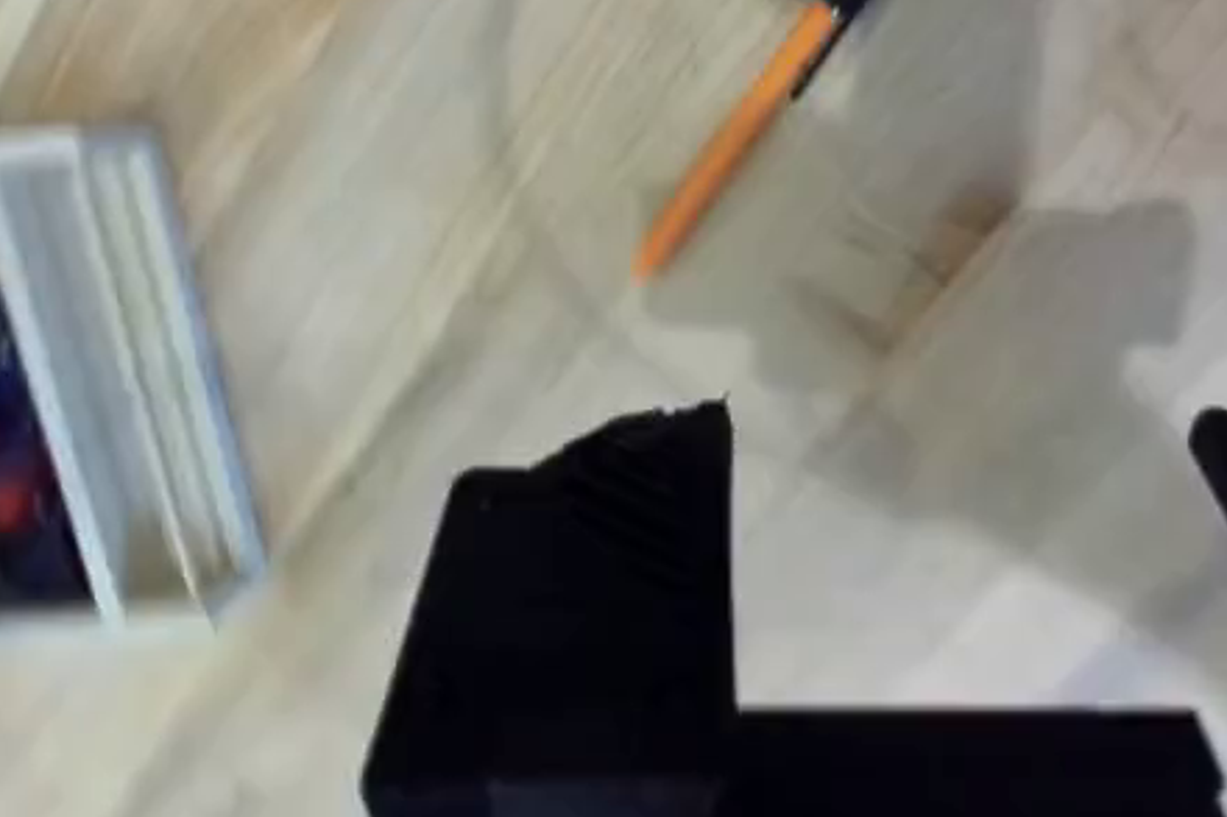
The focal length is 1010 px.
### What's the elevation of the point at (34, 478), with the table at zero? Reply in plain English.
Its height is 1.3 inches.

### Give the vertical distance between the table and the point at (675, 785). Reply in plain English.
Its height is 11.5 inches.

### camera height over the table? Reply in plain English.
The camera is at 14.3 inches.

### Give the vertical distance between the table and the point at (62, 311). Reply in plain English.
Its height is 1.4 inches.

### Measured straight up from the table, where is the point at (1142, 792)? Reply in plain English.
Its height is 11.5 inches.

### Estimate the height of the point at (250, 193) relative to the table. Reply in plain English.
It's 0.0 inches up.

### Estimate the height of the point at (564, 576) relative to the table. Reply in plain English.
Its height is 10.4 inches.

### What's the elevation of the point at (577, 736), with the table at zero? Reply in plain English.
It's 11.3 inches up.

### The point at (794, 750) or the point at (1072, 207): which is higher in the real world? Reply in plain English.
The point at (794, 750) is higher.

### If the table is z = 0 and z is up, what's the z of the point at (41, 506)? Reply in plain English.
It's 1.2 inches up.

